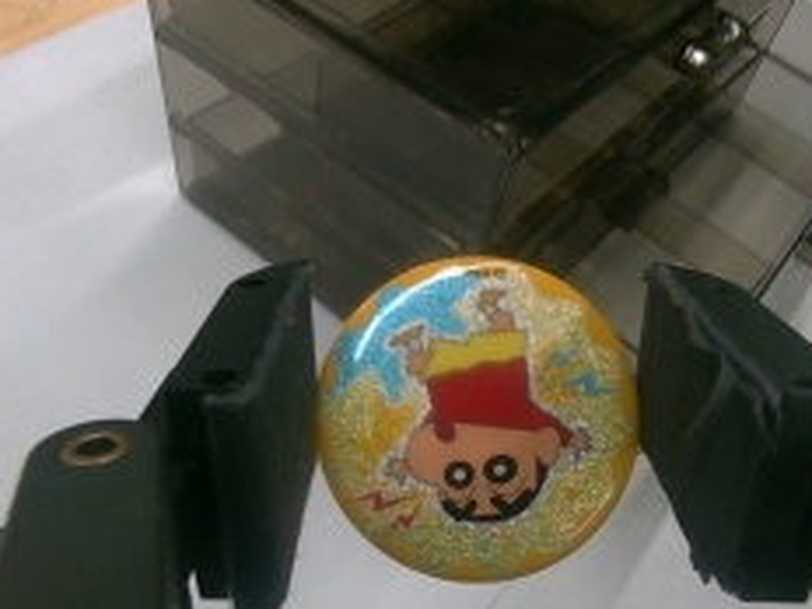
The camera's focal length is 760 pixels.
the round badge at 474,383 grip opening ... 39 millimetres
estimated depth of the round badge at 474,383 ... 93 millimetres
